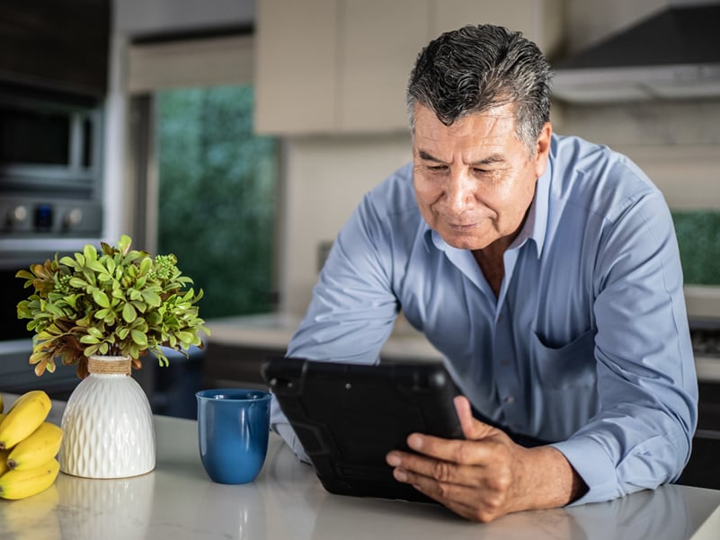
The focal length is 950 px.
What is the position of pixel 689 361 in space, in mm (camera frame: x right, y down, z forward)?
(470, 131, 1385)

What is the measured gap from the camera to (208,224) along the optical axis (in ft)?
15.2

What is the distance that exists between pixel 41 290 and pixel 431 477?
0.56 m

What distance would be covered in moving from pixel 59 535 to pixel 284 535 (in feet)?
0.80

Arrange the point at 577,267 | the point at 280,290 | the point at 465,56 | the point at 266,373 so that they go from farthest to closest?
the point at 280,290 → the point at 577,267 → the point at 465,56 → the point at 266,373

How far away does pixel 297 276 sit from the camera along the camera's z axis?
4023 mm

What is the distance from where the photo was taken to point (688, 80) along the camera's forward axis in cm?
298

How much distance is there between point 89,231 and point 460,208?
2918 millimetres

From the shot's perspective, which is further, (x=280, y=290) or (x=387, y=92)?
(x=280, y=290)

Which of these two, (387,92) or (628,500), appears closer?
(628,500)

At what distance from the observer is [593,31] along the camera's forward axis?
3.54m

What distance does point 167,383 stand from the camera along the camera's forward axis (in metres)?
3.89

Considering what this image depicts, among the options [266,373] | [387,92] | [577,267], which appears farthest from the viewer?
[387,92]

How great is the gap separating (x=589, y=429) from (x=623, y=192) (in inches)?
16.6

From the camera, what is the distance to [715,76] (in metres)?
2.92

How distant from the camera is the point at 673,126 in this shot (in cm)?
341

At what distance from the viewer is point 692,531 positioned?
110cm

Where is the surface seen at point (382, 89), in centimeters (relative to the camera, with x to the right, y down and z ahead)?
(8, -66, 347)

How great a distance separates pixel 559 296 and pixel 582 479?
49 cm

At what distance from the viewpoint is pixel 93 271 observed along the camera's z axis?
1208 mm

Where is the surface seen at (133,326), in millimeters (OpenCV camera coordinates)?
(-294, 74, 1224)

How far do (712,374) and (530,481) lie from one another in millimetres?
1785
